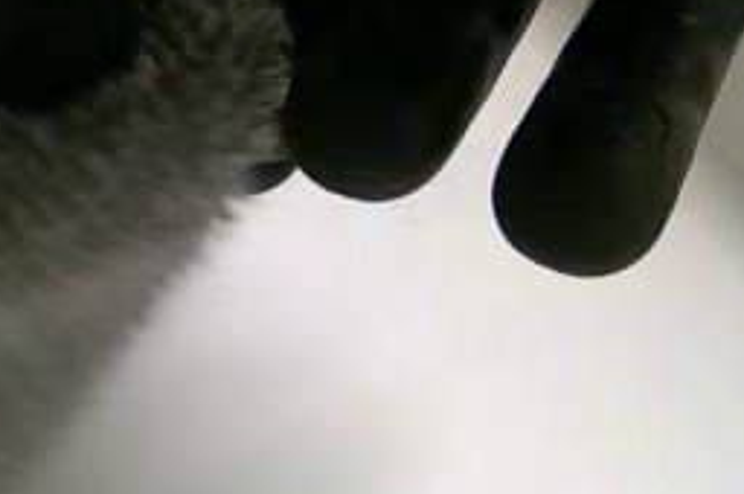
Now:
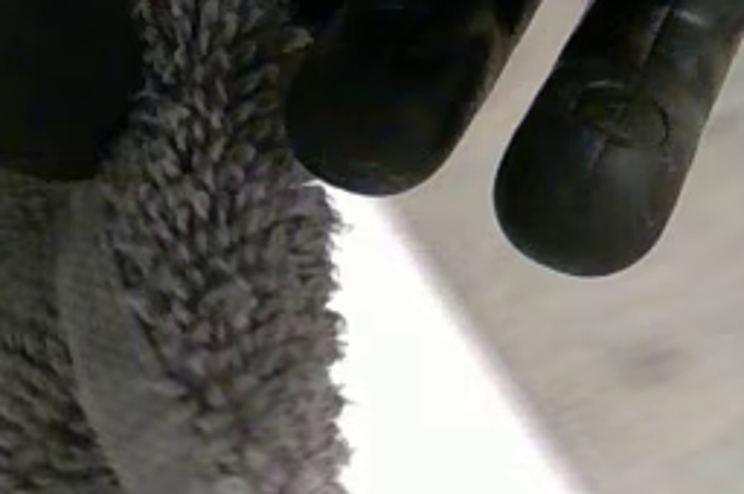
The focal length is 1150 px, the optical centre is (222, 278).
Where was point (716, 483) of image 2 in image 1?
out of view
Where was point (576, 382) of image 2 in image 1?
[705, 201]
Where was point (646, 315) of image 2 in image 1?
out of view
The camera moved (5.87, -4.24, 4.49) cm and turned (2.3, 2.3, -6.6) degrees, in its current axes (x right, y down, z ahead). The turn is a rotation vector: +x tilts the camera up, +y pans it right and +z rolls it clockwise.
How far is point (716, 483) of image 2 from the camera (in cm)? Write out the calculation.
Match in image 1: out of view, so can't triangulate
Depth: about 56.7 cm
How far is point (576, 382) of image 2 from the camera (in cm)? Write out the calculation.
Match in image 1: (705, 201)
Lens distortion: small
Without the rotation = (705, 201) rotated by (-2.3, -2.3, 6.6) degrees = (654, 300)
Parallax in y = 300 - 382 = -82 px
Pixels from centre = 300 - 278 = 22 px
Depth = (focal length * move down - pixels from centre * move ahead) / parallax = (1150 * (-4.24) - 22 * 4.49) / (-82) = (-4876 - 98.78) / (-82) = -4974.78 / (-82) = 60.7 cm
